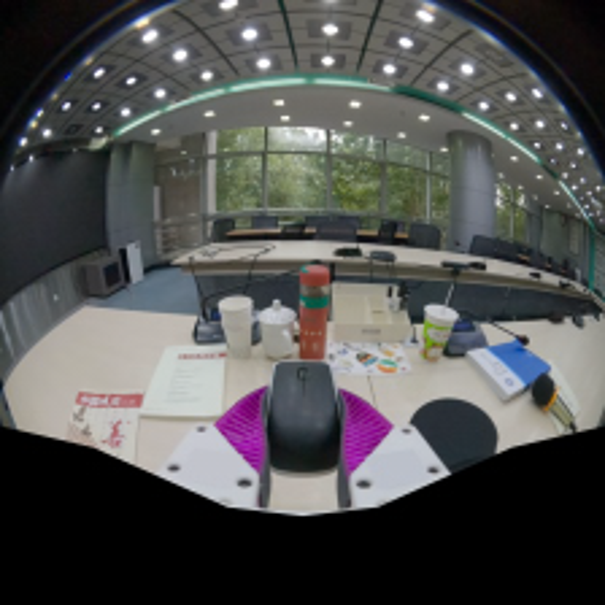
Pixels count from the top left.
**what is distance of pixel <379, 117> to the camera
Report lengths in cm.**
Its depth is about 312.9 centimeters.

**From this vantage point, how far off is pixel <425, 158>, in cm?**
The depth is 451.4 centimeters.

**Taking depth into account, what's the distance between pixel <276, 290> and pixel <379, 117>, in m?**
Somewhere around 3.859 meters.

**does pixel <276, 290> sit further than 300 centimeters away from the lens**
No.

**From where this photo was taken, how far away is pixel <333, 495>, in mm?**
That's 246 millimeters.

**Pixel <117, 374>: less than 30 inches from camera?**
Yes.

